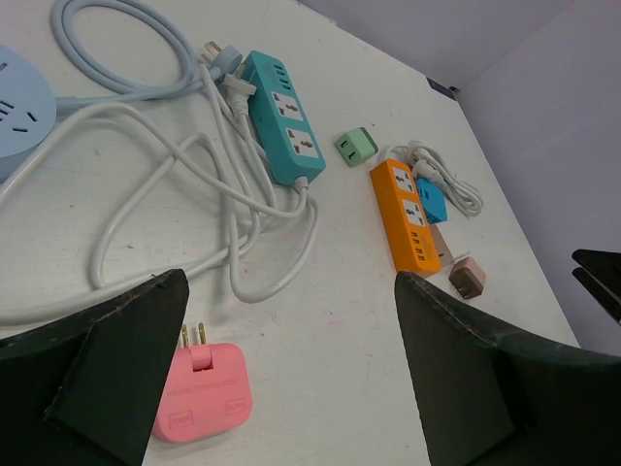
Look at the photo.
Is the pink plug within the 5.8 centimeters mark from the gripper's fingertips when measured in a straight line?
A: Yes
B: No
B: No
Across the image, toward the round blue socket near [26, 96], which way does the orange connector need to go? Left or right?
A: left
B: right
A: left
I need the teal adapter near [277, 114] at the orange connector. Do I move it left or right in the picture?
A: left
B: right
B: right
Does the gripper overshoot the orange connector with its fingertips when it advances 10 centimeters in its pointing direction?
A: Yes
B: No
B: No
In camera depth, does carrying the pink plug to the teal adapter take it farther from the lens or closer to the lens?
A: farther
B: closer
A: farther
Moving the pink plug toward the round blue socket: up or down, as seen in the picture?
A: down
B: up
B: up
